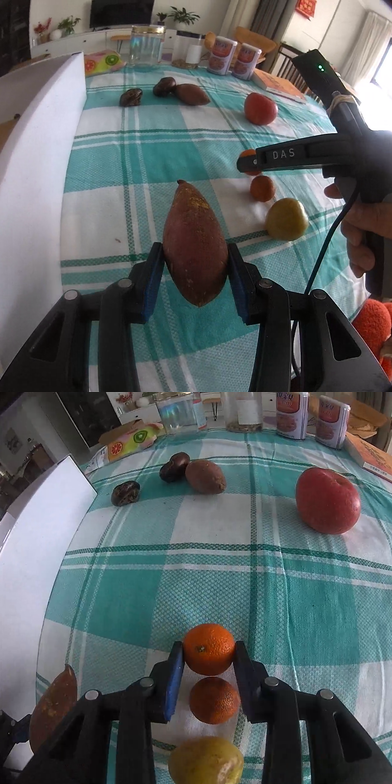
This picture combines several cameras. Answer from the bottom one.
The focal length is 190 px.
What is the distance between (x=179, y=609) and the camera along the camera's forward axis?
150mm

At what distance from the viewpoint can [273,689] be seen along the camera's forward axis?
66mm

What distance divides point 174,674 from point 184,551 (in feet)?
0.380

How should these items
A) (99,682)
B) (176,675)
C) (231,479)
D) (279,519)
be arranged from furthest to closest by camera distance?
(231,479)
(279,519)
(99,682)
(176,675)

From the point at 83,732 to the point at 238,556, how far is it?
160 mm

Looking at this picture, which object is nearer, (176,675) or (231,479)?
(176,675)

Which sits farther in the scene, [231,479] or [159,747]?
[231,479]

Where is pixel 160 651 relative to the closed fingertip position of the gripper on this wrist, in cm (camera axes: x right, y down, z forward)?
(-3.8, 0.5, 1.3)

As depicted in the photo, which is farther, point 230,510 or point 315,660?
point 230,510

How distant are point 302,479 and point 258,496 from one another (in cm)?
6.1

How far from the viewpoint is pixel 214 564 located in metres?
0.159

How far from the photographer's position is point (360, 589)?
0.120m

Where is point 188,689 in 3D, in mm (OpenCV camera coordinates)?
(-7, 75, 123)

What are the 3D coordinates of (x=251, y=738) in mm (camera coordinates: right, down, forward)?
(39, 109, 97)

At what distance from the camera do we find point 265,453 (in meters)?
0.222

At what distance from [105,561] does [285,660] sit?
20.2 centimetres

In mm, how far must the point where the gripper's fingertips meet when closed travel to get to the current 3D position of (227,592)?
48

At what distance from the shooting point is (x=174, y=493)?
0.696 ft

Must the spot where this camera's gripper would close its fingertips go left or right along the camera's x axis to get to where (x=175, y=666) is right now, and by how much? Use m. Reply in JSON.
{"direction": "left", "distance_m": 0.021}

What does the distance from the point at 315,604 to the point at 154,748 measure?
178mm

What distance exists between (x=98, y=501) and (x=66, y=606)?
0.179m

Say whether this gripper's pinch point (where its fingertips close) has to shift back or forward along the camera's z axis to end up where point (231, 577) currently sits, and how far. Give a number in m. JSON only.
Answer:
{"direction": "forward", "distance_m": 0.024}

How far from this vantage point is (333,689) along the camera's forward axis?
0.096 m

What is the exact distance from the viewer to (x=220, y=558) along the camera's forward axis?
0.527 feet

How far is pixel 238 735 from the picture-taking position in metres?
0.100

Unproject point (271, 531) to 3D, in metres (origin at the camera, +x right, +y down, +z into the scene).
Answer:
(0.070, -0.055, 0.161)

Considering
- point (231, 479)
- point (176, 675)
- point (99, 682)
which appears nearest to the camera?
point (176, 675)
